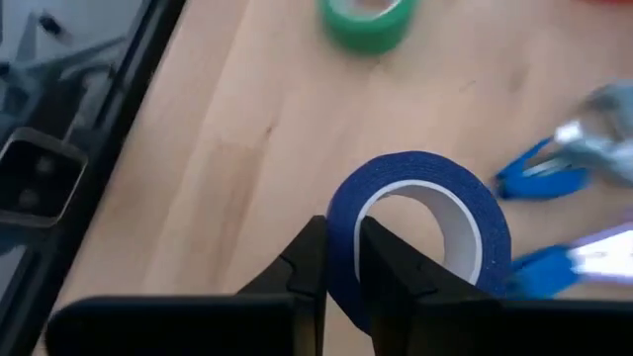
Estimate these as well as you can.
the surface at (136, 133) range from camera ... 0.21 metres.
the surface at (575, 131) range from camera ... 0.16 metres.
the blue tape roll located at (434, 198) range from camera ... 0.12 metres.
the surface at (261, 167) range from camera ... 0.20 metres.
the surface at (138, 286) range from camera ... 0.19 metres.
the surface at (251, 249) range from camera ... 0.18 metres.
